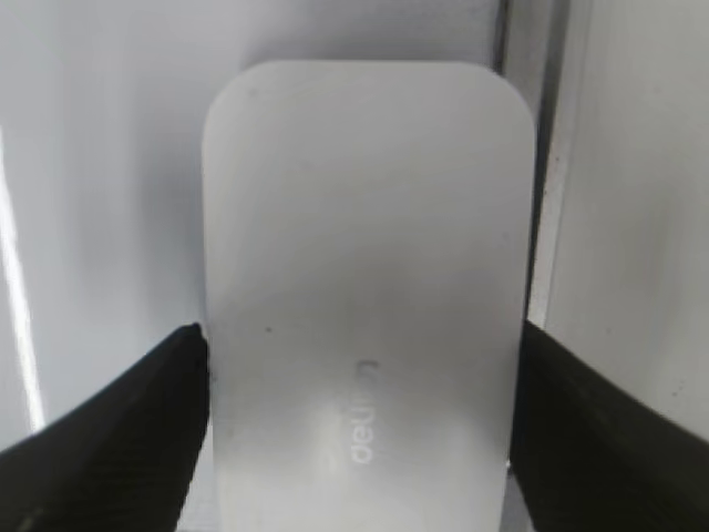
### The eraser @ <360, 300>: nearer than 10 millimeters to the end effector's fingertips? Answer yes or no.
no

